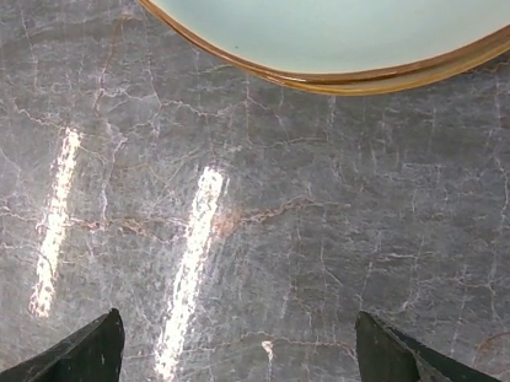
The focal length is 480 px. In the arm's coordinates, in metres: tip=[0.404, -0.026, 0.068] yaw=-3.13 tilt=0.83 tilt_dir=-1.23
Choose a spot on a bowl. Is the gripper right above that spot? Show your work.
Bowl: pixel (343, 30)
Going straight down, the gripper lands at: (284, 299)
Error right in the image ≈ 0.029 m
Error up in the image ≈ 0.092 m
Image right, in the arm's axes = (cos(yaw), sin(yaw)) = (cos(-3.13), sin(-3.13)) = (-1.000, -0.012)
Image up, in the arm's axes = (-sin(yaw), cos(yaw)) = (0.012, -1.000)
Move = error right * image right + error up * image up = 0.029 * (-1.000, -0.012) + 0.092 * (0.012, -1.000) = (-0.028, -0.092) m
Goal = tip + move = (0.404, -0.026) + (-0.028, -0.092) = (0.376, -0.118) m
Length of the move = sqrt((-0.028)^2 + (-0.092)^2) = 0.096 m
Lined up (within 0.02 m)? 0.096 >= 0.02, so no
